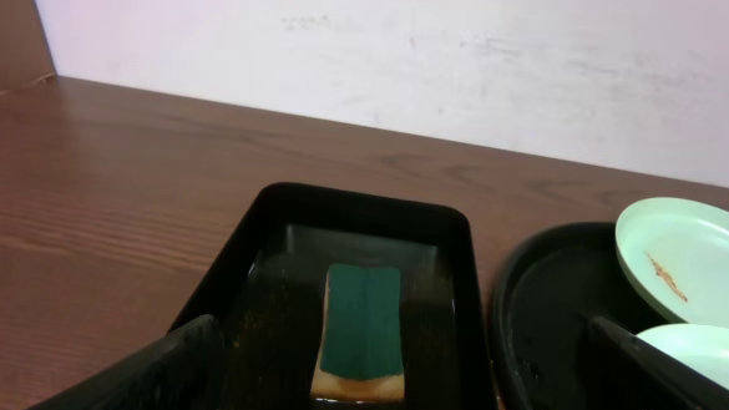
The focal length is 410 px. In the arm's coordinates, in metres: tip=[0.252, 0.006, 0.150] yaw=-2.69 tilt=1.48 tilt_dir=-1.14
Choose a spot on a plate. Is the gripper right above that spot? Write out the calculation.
Plate: at (710, 269)
Going straight down, the gripper lands: below the image
Error right in the image ≈ 0.338 m
Error up in the image ≈ 0.241 m
Image right, in the arm's axes = (cos(yaw), sin(yaw)) = (cos(-2.69), sin(-2.69)) = (-0.900, -0.436)
Image up, in the arm's axes = (-sin(yaw), cos(yaw)) = (0.436, -0.900)
Move = error right × image right + error up × image up = 0.338 × (-0.900, -0.436) + 0.241 × (0.436, -0.900) = (-0.199, -0.364) m
New position = tip + move = (0.252, 0.006) + (-0.199, -0.364) = (0.053, -0.358) m
Length of the move = √((-0.199)² + (-0.364)²) = 0.415 m
Lined up (within 0.02 m)? 0.415 ≥ 0.02, so no
